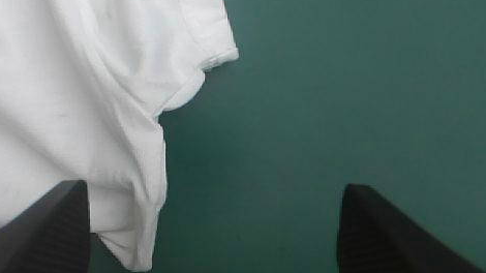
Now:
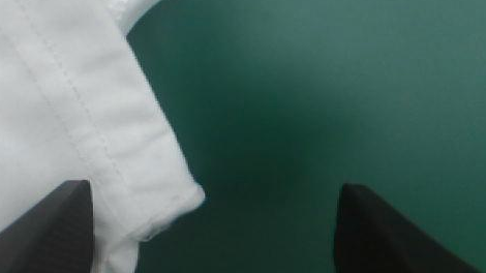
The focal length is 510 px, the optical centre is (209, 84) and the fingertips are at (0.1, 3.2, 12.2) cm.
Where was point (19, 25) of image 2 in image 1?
out of view
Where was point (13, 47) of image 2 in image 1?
out of view
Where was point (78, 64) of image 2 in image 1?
out of view
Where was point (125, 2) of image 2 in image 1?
out of view
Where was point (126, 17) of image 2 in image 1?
out of view
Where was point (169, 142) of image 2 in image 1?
[225, 23]
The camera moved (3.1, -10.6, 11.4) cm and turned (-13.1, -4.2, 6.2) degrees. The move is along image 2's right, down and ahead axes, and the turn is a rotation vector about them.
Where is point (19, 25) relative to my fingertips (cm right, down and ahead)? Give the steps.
Match in image 1: out of view, so can't triangulate
Depth by eye ~ 11.1 cm
Right of the camera = (x - centre x) * depth / focal length = (19 - 209) * 11.1 / 510 = -4.1 cm
Down from the camera = (y - centre y) * depth / focal length = (25 - 84) * 11.1 / 510 = -1.3 cm
From the fingertips = (right, down, depth) - fingertips = (-4.1, -1.3, 11.1) - (0.1, 3.2, 12.2) = (-4.2, -4.5, -1.1) cm
Between the fingers? no
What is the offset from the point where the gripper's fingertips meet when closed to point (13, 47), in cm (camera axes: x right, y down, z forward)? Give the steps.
Match in image 1: out of view, so can't triangulate
Depth by eye ~ 11.3 cm
Right of the camera = (x - centre x) * depth / focal length = (13 - 209) * 11.3 / 510 = -4.3 cm
Down from the camera = (y - centre y) * depth / focal length = (47 - 84) * 11.3 / 510 = -0.8 cm
From the fingertips = (right, down, depth) - fingertips = (-4.3, -0.8, 11.3) - (0.1, 3.2, 12.2) = (-4.4, -4.0, -0.9) cm
Between the fingers? no
